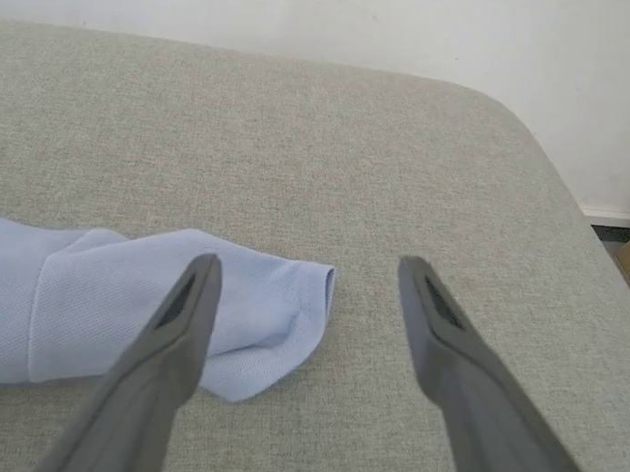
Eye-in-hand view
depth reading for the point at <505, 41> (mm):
523
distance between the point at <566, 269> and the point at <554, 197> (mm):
78
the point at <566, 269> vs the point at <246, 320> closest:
point at <246, 320>
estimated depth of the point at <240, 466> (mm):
176
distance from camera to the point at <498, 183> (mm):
330
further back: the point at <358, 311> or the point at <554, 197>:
point at <554, 197>
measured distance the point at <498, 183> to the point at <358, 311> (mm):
171
